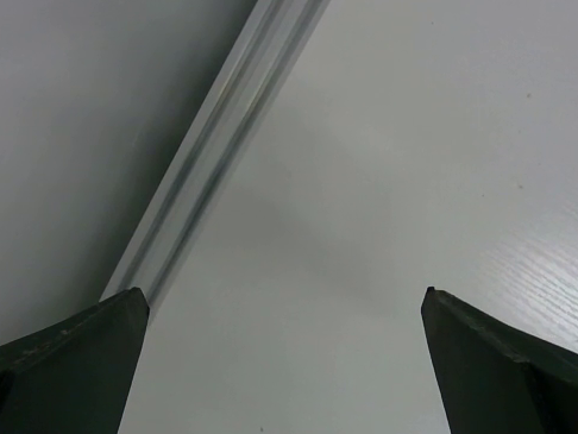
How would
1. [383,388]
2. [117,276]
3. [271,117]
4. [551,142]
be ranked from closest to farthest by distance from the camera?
[551,142] < [383,388] < [271,117] < [117,276]

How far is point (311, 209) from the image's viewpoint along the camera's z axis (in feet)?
0.997

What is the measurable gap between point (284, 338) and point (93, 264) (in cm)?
21.5

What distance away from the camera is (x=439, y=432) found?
10.97 inches

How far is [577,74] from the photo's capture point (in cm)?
25.9

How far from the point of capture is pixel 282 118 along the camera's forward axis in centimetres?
31.0

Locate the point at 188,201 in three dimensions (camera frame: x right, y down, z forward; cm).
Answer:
(-7.5, -1.1, 35.0)

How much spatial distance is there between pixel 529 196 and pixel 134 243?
29.6 cm

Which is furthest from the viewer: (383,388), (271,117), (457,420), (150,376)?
(150,376)

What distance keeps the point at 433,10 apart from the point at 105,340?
0.863ft

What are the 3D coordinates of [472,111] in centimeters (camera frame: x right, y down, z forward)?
(10.9, -6.3, 27.5)

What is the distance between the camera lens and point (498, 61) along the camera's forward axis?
27.1cm

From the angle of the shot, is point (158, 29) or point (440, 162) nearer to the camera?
point (440, 162)

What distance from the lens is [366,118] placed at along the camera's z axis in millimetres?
293

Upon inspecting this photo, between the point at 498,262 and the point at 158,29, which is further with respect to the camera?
the point at 158,29

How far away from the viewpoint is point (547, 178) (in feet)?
0.862

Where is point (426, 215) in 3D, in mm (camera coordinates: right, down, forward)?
(84, -1, 282)

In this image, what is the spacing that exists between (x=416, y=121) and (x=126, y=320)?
0.705ft

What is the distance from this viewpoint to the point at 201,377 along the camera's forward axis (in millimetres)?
327

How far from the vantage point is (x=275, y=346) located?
311 millimetres

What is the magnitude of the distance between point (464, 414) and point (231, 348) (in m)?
0.233

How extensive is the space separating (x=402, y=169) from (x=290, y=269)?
96 mm

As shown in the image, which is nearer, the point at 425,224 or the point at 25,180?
the point at 425,224
